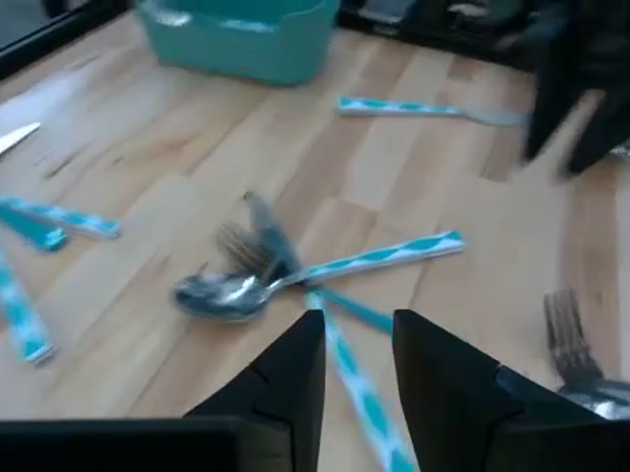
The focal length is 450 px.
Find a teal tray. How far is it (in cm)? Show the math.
Location: (251, 39)
Edge pixels: (149, 42), (328, 42)
Apparent span = 328 − 149 = 179 px
Physical span ≈ 18.5 cm
Depth = focal length × physical span ÷ apparent span = 450 × 18.5 ÷ 179 = 46.5 cm
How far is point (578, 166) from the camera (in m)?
0.250
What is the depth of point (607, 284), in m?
0.309
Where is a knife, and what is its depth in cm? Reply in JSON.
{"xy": [386, 442], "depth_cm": 22.7}
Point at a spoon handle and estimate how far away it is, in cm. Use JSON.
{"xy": [426, 247], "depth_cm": 31.4}
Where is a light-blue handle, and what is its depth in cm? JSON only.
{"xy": [104, 228], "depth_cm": 31.5}
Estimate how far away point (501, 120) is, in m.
0.434
